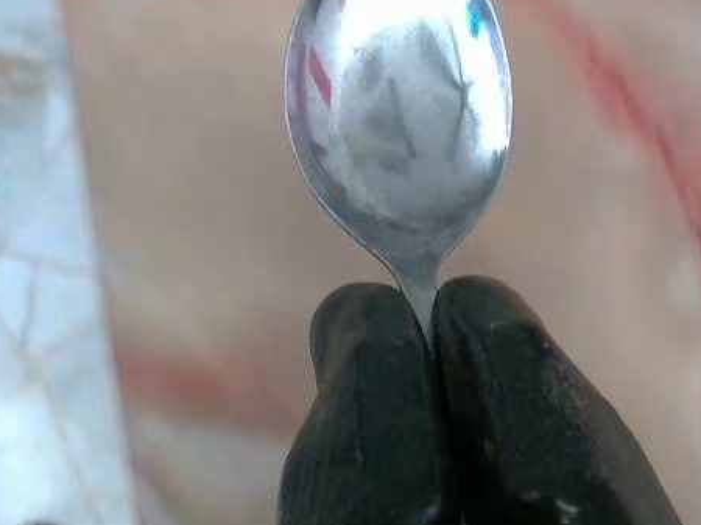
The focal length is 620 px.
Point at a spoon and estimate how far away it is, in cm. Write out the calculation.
Pixel: (398, 106)
Edges: (293, 151), (507, 151)
Size in pixels = 507 - 293 = 214 px
Real size ~ 3.8 cm
Depth = focal length * real size / size in pixels = 620 * 3.8 / 214 = 11.0 cm
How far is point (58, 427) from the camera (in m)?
0.78
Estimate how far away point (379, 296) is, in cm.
8.9
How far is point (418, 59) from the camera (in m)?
0.10
